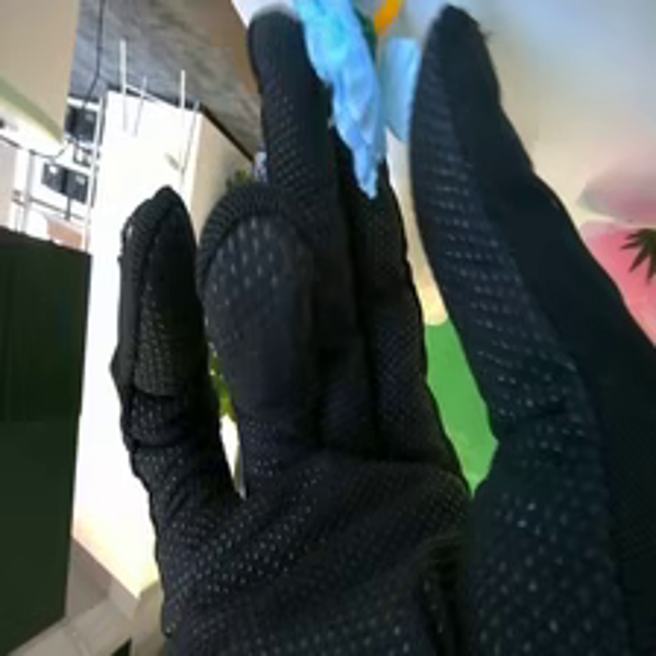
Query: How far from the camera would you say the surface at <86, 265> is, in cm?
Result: 54.6 centimeters
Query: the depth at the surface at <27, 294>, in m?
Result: 0.461 meters
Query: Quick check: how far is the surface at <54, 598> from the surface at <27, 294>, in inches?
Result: 10.8 inches
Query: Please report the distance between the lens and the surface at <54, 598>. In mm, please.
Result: 518 millimeters
